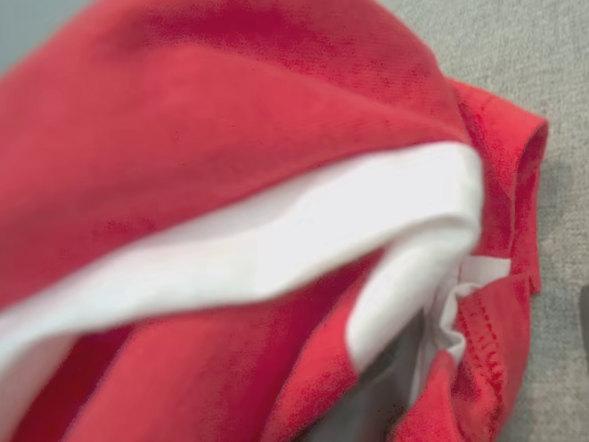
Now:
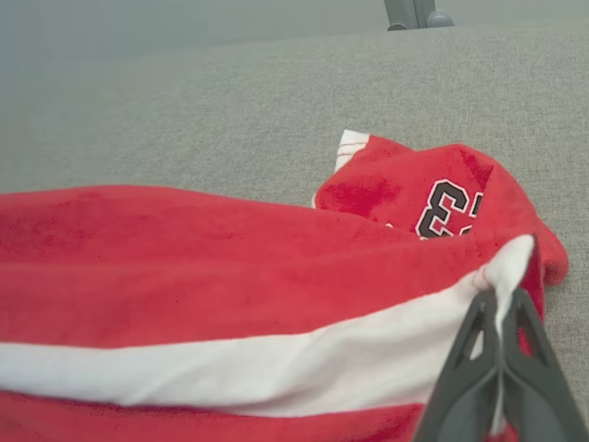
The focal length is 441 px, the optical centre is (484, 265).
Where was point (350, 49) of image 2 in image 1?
out of view
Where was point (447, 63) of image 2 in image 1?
out of view
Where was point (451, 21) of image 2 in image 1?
out of view
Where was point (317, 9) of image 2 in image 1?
out of view
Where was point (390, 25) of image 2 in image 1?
out of view
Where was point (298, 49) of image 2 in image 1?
out of view
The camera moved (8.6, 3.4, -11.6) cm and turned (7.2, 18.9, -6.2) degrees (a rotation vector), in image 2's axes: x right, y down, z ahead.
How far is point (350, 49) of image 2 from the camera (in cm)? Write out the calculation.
Same point in image 1: out of view, so can't triangulate
Estimated depth ≈ 33.3 cm
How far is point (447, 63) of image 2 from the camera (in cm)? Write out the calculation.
Same point in image 1: out of view, so can't triangulate
Estimated depth ≈ 30.7 cm
